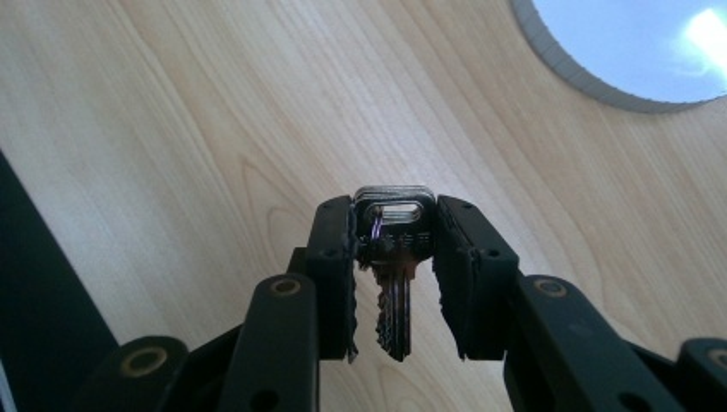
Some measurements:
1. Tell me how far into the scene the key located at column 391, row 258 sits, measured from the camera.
10.0cm
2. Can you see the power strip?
no
